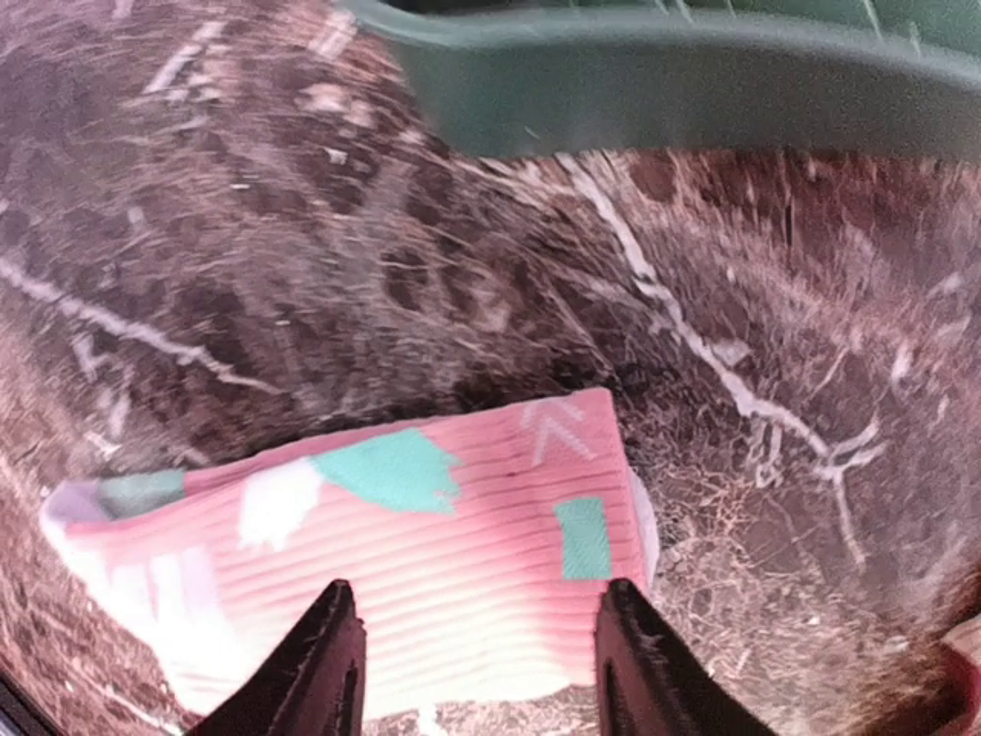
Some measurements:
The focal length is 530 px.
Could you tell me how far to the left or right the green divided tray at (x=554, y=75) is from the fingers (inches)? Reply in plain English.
The TCP must translate sideways to align with the green divided tray at (x=554, y=75), by 0.5 inches right.

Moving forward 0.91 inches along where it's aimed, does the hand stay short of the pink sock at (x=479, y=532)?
yes

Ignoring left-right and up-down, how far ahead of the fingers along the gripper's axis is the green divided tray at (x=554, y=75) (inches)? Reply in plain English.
The remaining forward travel before the fingers are even with the green divided tray at (x=554, y=75) is 1.6 inches.

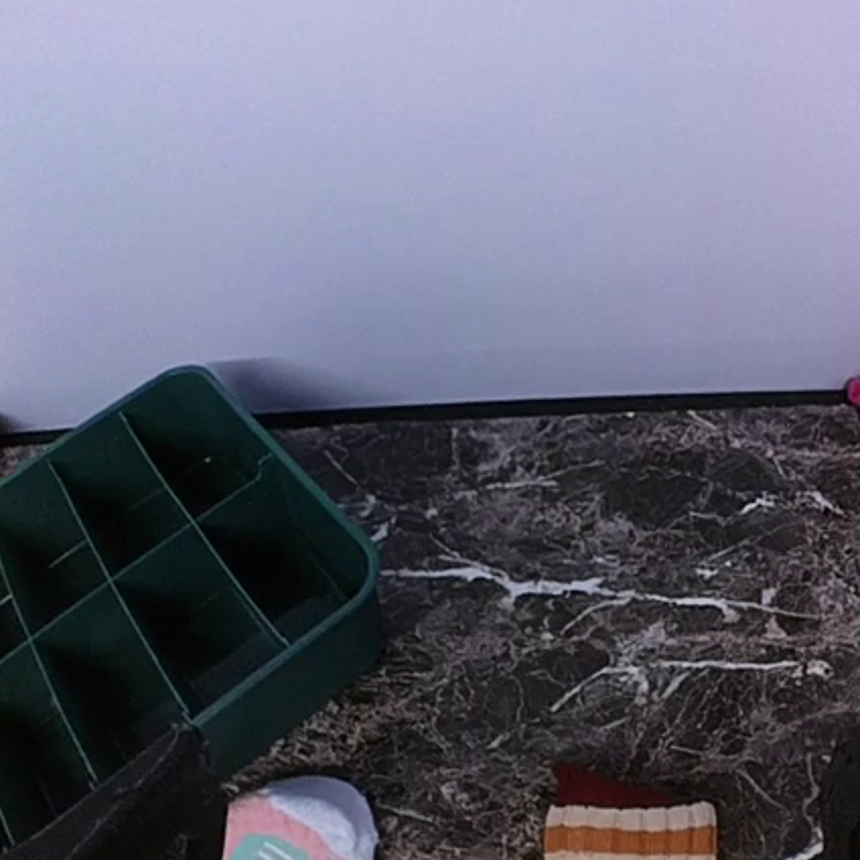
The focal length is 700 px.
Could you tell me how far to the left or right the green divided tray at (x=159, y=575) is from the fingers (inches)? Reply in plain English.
The TCP must translate sideways to align with the green divided tray at (x=159, y=575), by 8.1 inches left.

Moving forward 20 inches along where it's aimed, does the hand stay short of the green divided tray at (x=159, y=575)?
no

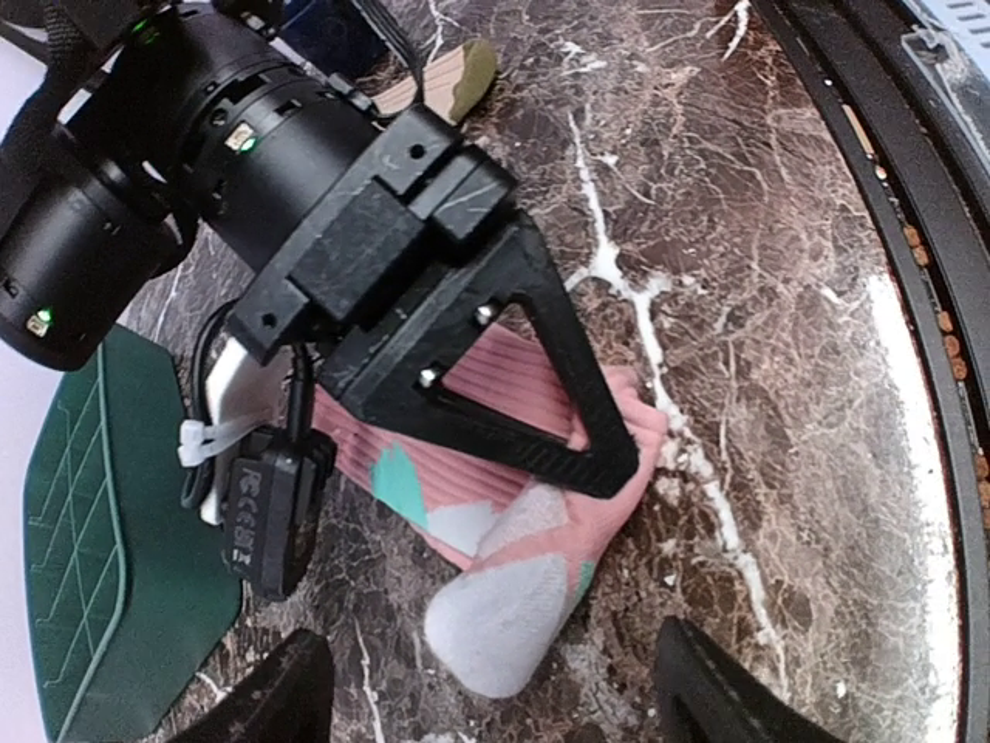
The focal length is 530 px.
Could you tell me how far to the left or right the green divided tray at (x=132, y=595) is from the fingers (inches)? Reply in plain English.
The TCP must translate sideways to align with the green divided tray at (x=132, y=595), by 6.9 inches left.

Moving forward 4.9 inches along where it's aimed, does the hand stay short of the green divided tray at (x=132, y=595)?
no

